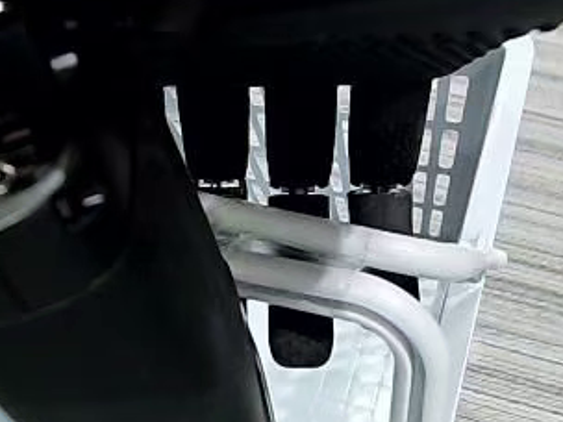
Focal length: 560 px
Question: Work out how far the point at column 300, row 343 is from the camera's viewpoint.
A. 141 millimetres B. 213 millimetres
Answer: A.

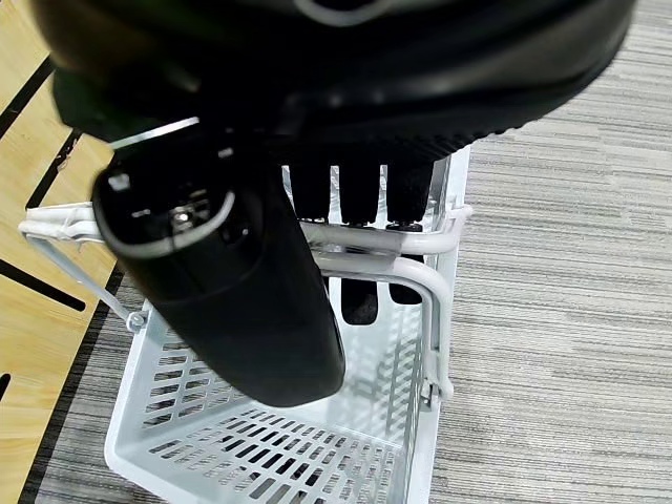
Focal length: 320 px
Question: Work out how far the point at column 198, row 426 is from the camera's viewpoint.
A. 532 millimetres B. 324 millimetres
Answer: B.

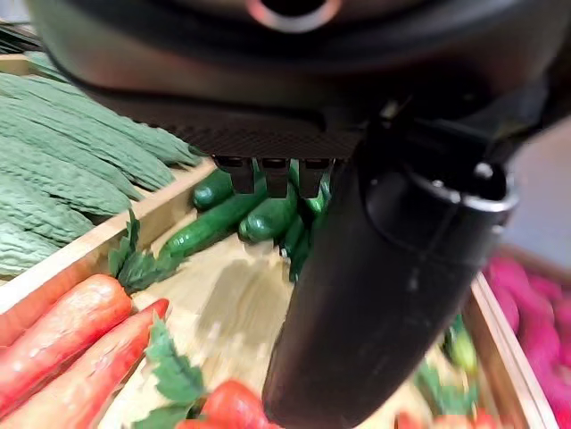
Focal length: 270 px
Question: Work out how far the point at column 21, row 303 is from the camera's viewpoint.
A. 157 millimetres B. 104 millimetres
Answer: A.

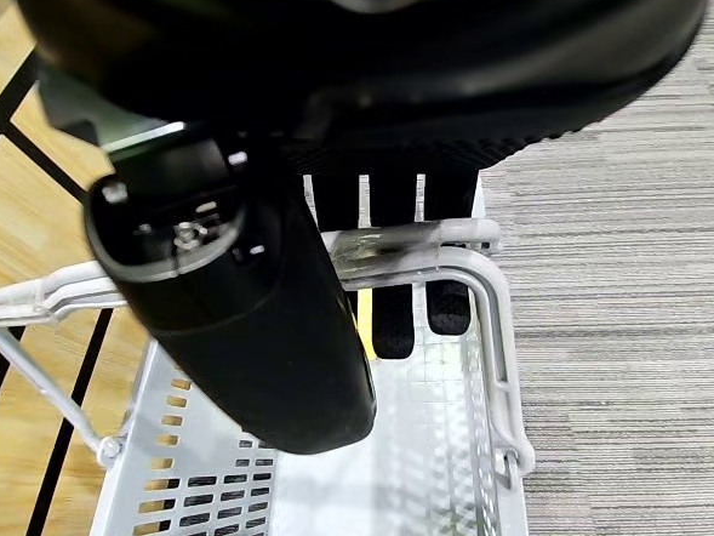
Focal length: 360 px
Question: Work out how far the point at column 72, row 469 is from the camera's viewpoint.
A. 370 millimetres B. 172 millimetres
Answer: A.

